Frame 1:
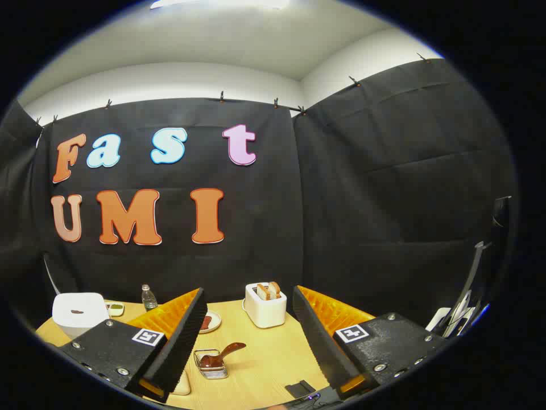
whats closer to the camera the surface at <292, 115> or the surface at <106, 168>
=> The nearer to the camera, of the surface at <292, 115> and the surface at <106, 168>, is the surface at <106, 168>.
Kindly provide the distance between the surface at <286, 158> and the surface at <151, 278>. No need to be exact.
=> The distance of the surface at <286, 158> from the surface at <151, 278> is about 107 centimetres.
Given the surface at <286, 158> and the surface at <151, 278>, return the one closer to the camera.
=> Comparing the surface at <286, 158> and the surface at <151, 278>, the smaller distance from the camera belongs to the surface at <151, 278>.
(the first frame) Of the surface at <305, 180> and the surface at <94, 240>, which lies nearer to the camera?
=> Between the surface at <305, 180> and the surface at <94, 240>, the one closer to the camera is the surface at <94, 240>.
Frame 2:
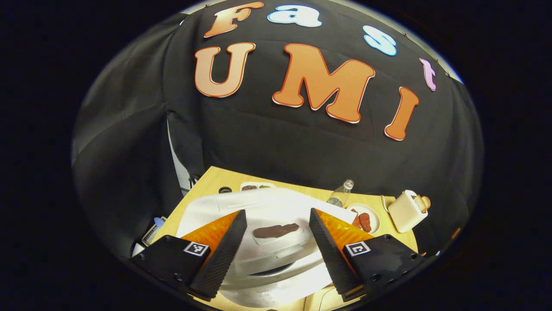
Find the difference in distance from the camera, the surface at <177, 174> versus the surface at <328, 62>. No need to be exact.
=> Along the viewing axis, the surface at <177, 174> lies beyond the surface at <328, 62> by 55 centimetres.
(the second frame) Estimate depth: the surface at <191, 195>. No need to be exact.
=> The camera is separated from the surface at <191, 195> by 47 centimetres.
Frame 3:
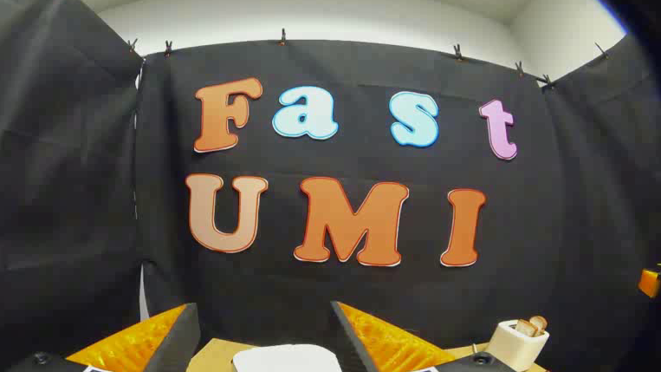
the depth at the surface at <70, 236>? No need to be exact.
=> Along the camera's viewing axis, the surface at <70, 236> is 52 centimetres out.
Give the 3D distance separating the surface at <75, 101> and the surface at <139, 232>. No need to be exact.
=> In the real scene, the surface at <75, 101> and the surface at <139, 232> are separated by 61 centimetres, point to point.
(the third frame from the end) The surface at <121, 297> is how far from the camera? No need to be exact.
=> From where the picture was taken, the surface at <121, 297> is about 60 centimetres away.
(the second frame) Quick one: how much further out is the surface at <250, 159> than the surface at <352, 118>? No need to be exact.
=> The difference in camera distance, the surface at <250, 159> minus the surface at <352, 118>, is 17 centimetres.
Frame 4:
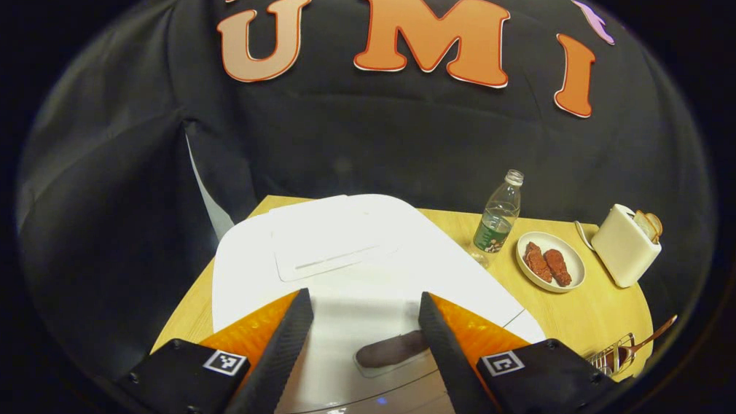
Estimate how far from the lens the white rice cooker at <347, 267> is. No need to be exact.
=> The camera's distance to the white rice cooker at <347, 267> comes out to 17 centimetres.
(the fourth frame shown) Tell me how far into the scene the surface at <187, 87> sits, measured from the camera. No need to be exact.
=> Measured from the camera, the surface at <187, 87> is 47 centimetres away.
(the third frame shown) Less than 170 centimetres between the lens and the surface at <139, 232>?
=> Yes
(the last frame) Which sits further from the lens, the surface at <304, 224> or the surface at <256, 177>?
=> Of the surface at <256, 177> and the surface at <304, 224>, the one farther from the camera is the surface at <256, 177>.
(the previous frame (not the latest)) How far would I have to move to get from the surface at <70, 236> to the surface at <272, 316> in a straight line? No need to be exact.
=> distance from the surface at <70, 236> to the surface at <272, 316> is roughly 72 centimetres
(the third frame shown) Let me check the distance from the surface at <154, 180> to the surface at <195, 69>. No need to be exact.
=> The distance from the surface at <154, 180> to the surface at <195, 69> is 54 centimetres.
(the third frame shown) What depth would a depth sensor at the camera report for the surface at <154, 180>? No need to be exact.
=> Along the camera's viewing axis, the surface at <154, 180> is 89 centimetres out.
